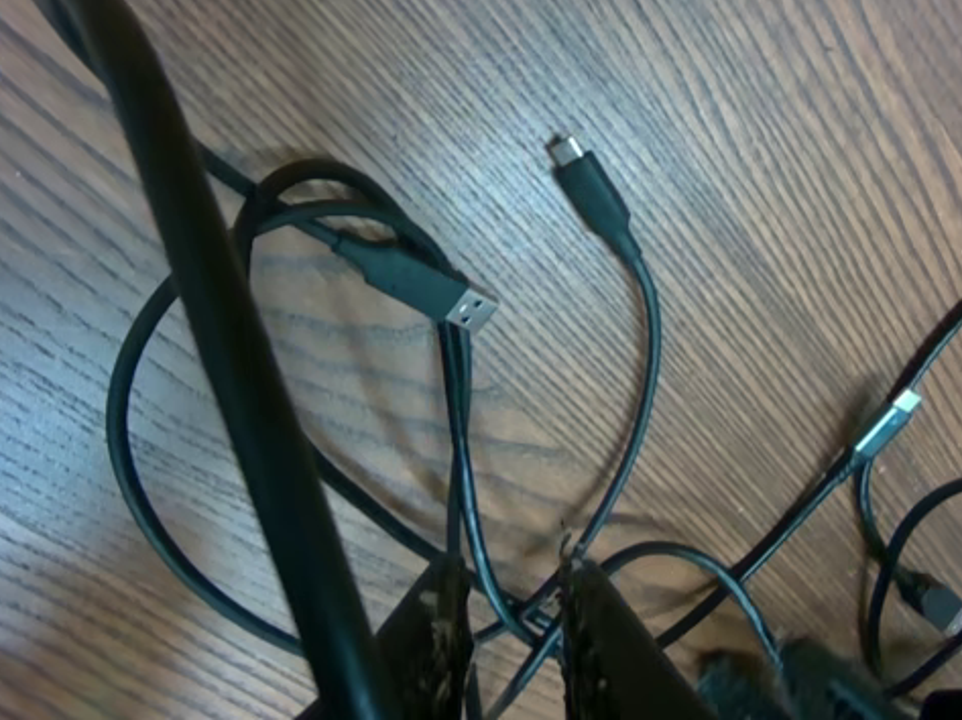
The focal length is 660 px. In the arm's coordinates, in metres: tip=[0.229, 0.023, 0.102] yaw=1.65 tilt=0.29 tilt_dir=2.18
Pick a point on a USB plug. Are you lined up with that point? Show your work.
USB plug: pixel (462, 310)
Spot straight below the gripper: (429, 353)
Offset right in the image ≈ 0.010 m
Offset up in the image ≈ 0.014 m
Image right, in the arm's axes = (cos(yaw), sin(yaw)) = (cos(1.65), sin(1.65)) = (-0.079, 0.997)
Image up, in the arm's axes = (-sin(yaw), cos(yaw)) = (-0.997, -0.079)
Move = offset right × image right + offset up × image up = 0.010 × (-0.079, 0.997) + 0.014 × (-0.997, -0.079) = (-0.015, 0.009) m
New position = tip + move = (0.229, 0.023) + (-0.015, 0.009) = (0.214, 0.032) m
Distance to move = √((-0.015)² + 0.009²) = 0.017 m
Lined up (within 0.02 m)? 0.017 < 0.02, so yes
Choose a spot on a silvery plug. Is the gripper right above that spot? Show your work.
Silvery plug: pixel (889, 420)
Spot straight below the gripper: (429, 353)
Offset right in the image ≈ 0.173 m
Offset up in the image ≈ -0.037 m
Image right, in the arm's axes = (cos(yaw), sin(yaw)) = (cos(1.65), sin(1.65)) = (-0.079, 0.997)
Image up, in the arm's axes = (-sin(yaw), cos(yaw)) = (-0.997, -0.079)
Move = offset right × image right + offset up × image up = 0.173 × (-0.079, 0.997) + (-0.037) × (-0.997, -0.079) = (0.023, 0.175) m
New position = tip + move = (0.229, 0.023) + (0.023, 0.175) = (0.252, 0.198) m
Distance to move = √(0.023² + 0.175²) = 0.177 m
Lined up (within 0.02 m)? 0.177 ≥ 0.02, so no
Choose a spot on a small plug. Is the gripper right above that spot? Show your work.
Small plug: pixel (572, 155)
Spot straight below the gripper: (429, 353)
Offset right in the image ≈ 0.042 m
Offset up in the image ≈ 0.058 m
Image right, in the arm's axes = (cos(yaw), sin(yaw)) = (cos(1.65), sin(1.65)) = (-0.079, 0.997)
Image up, in the arm's axes = (-sin(yaw), cos(yaw)) = (-0.997, -0.079)
Move = offset right × image right + offset up × image up = 0.042 × (-0.079, 0.997) + 0.058 × (-0.997, -0.079) = (-0.061, 0.037) m
New position = tip + move = (0.229, 0.023) + (-0.061, 0.037) = (0.168, 0.060) m
Distance to move = √((-0.061)² + 0.037²) = 0.071 m
Lined up (within 0.02 m)? 0.071 ≥ 0.02, so no
